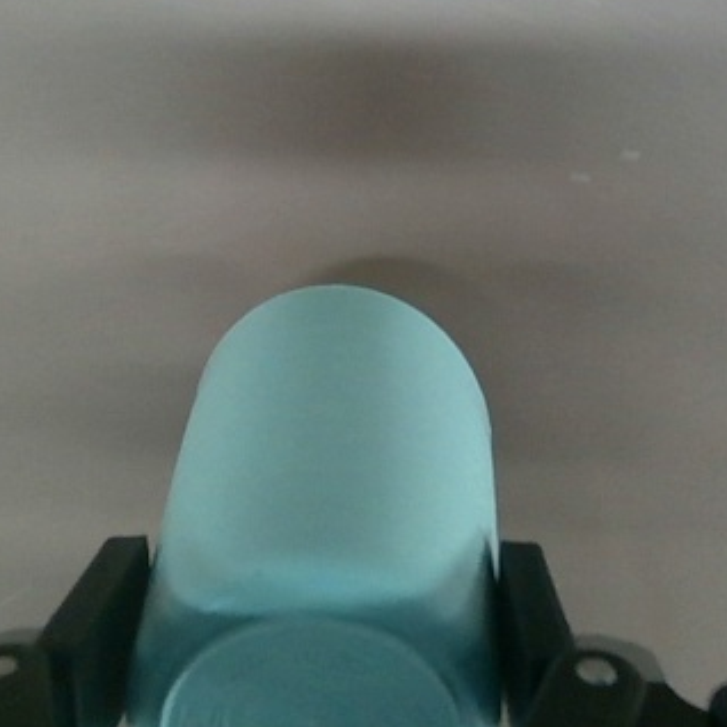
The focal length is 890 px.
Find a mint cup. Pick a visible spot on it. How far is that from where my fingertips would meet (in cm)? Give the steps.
Where the fingertips would meet: at (329, 584), depth ≈ 16.4 cm
Mint cup: at (314, 659), depth ≈ 12.4 cm
Forward = object depth - fingertip depth = 12.4 - 16.4 = -4.0 cm
Right of the fingertips ≈ 0.1 cm
Down from the fingertips ≈ -0.4 cm
Total distance = √(forward² + right² + down²) = √((-4.0)² + 0.1² + (-0.4)²) = 4.0 cm
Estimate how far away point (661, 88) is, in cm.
21.5
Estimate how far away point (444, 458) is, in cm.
16.4
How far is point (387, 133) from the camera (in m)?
0.220
